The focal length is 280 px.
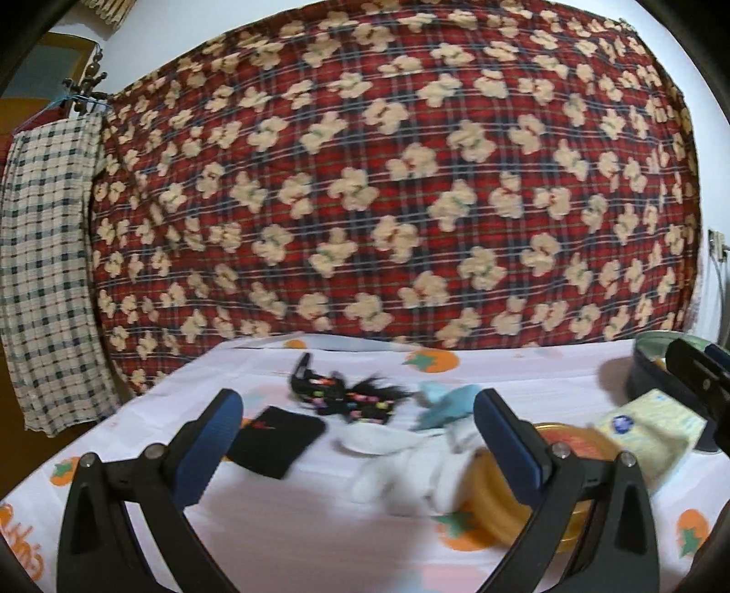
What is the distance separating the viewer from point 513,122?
32.4 cm

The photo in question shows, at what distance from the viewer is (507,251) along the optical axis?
39.2 cm

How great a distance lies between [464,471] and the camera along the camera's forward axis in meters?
0.18

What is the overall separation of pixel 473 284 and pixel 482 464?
12.39 inches

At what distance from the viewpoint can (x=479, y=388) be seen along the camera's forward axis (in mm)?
237

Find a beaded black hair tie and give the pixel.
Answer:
(347, 395)

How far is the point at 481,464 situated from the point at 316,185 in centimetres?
43.0

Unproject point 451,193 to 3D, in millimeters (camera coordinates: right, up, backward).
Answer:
(145, 182, -382)

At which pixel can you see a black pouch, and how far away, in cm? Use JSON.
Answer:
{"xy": [274, 440], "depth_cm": 24.7}

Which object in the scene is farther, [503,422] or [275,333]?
[275,333]

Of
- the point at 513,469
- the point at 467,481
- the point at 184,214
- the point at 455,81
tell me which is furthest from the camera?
the point at 184,214

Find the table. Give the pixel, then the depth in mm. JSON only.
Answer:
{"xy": [274, 525], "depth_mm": 159}

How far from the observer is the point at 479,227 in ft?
1.28

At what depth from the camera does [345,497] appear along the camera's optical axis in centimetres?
19.0

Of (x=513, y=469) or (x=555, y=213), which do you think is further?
(x=555, y=213)

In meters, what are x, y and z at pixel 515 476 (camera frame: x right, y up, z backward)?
(0.049, -0.051, -0.066)

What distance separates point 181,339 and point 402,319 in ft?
1.74

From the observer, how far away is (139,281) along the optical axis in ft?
1.87

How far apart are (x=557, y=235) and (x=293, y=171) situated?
0.45 meters

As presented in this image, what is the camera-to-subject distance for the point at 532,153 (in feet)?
1.11
